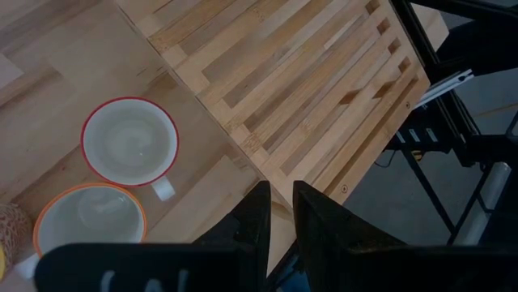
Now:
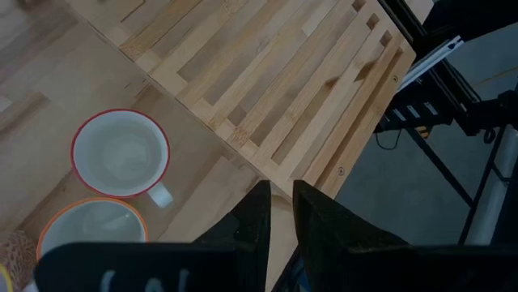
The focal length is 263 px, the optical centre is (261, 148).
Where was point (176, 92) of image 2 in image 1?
[198, 90]
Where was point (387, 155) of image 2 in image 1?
[379, 172]
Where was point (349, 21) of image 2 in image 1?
[372, 42]
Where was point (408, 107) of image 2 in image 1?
[409, 130]
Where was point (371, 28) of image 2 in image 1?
[391, 52]
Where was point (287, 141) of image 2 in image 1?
[298, 153]
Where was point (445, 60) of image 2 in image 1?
[453, 91]
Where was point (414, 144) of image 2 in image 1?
[407, 166]
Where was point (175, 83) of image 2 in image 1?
[198, 81]
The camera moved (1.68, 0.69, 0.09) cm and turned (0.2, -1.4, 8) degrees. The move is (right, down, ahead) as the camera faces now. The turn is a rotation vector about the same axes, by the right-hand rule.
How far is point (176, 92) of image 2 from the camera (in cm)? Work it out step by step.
Match in image 1: (198, 90)
Lens distortion: small
With the camera's turn undone = (198, 90) rotated by (-0.2, 1.4, -8) degrees = (197, 100)
Parallax in x = 197 - 176 = 21 px
Pixels from centre = 197 - 261 = -64 px
Depth = (focal length · move right - pixels from centre · move ahead) / parallax = (263 · 1.68 - (-64) · 0.09) / 21 = (441.84 - (-5.76)) / 21 = 447.6 / 21 = 21.3 cm
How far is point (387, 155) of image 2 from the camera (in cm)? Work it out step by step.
Match in image 1: (379, 172)
Lens distortion: small
With the camera's turn undone = (379, 172) rotated by (-0.2, 1.4, -8) degrees = (389, 156)
Parallax in x = 389 - 387 = 2 px, too small to triangulate
Estimated depth ≈ 164.4 cm
